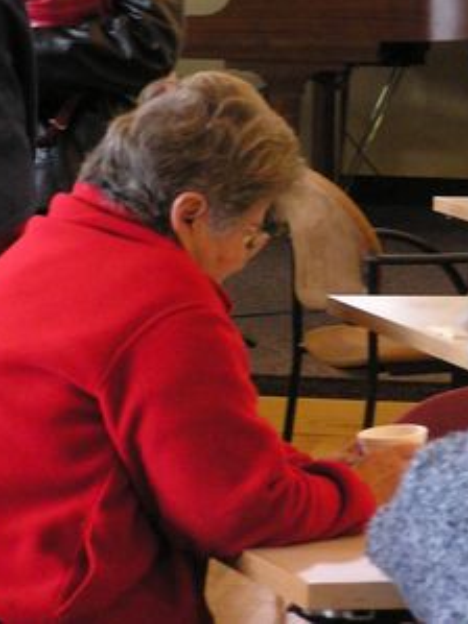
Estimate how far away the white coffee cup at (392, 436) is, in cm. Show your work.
Endpoints: (356, 439), (428, 435)
True span ≈ 8.7 cm
Span in pixels = √((428 − 356)² + (439 − 435)²) = 72 px
Focal length ≈ 3170 px
Depth = focal length × true span / span in pixels = 3170 × 8.7 / 72 = 383.0 cm
